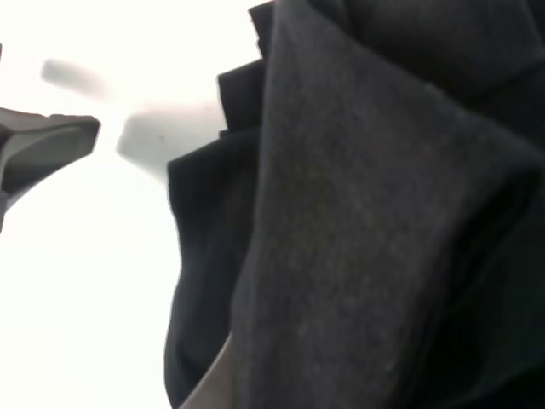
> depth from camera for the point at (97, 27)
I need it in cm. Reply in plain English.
Close to 26.0 cm.
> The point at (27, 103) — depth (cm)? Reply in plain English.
The depth is 30.1 cm.
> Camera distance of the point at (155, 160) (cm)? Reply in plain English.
25.6 cm or so.
